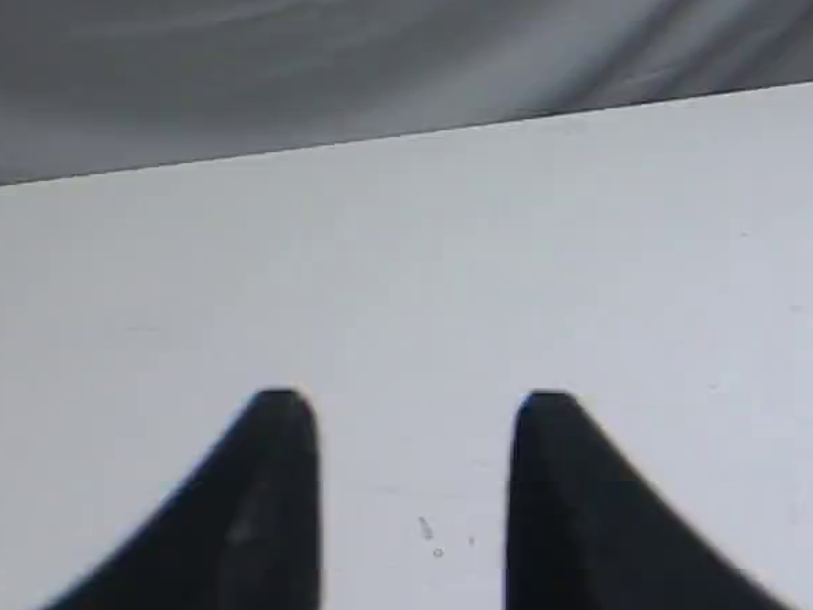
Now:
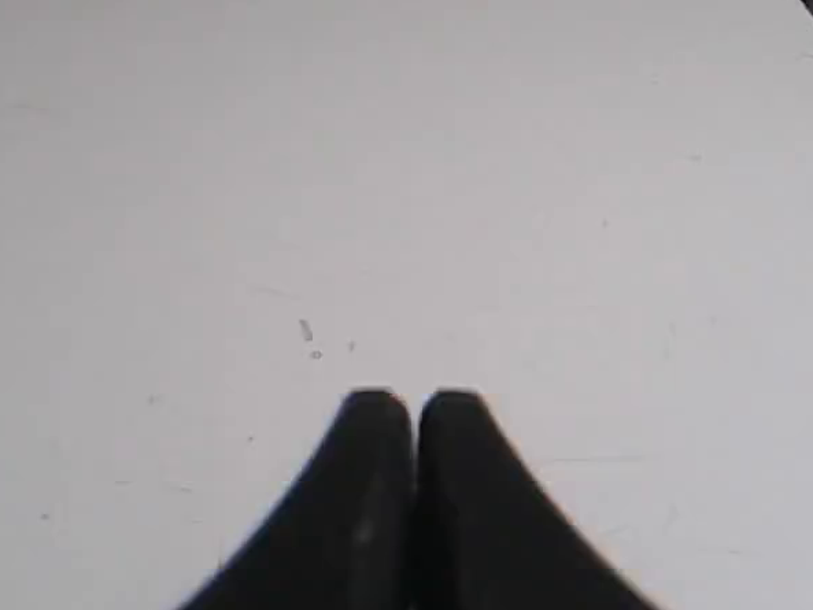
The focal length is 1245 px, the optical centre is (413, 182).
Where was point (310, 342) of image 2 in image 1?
[430, 540]
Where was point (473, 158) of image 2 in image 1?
[573, 332]
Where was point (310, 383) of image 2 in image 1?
[435, 584]
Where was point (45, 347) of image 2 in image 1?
hidden
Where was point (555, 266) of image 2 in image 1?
[667, 435]
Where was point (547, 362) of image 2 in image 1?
hidden
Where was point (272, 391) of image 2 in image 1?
[398, 594]
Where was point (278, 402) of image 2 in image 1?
[405, 605]
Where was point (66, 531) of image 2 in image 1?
out of view
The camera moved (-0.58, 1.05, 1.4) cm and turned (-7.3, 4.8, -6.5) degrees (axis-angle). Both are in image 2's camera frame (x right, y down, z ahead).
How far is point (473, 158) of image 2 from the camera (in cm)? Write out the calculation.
Match in image 1: (573, 332)
Lens distortion: small
With the camera's turn undone = (573, 332) rotated by (7.3, -4.8, 6.5) degrees = (458, 183)
Shift in y = 183 − 158 = 25 px
Pixels from centre = 183 − 182 = 1 px
Depth = (focal length × move down − pixels from centre × move ahead) / shift = (1245 × 1.05 − 1 × 1.4) / 25 = (1307.25 − 1.4) / 25 = 1305.85 / 25 = 52.2 cm
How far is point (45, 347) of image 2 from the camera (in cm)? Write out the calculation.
Match in image 1: hidden, so can't triangulate
Estimated depth ≈ 41.0 cm
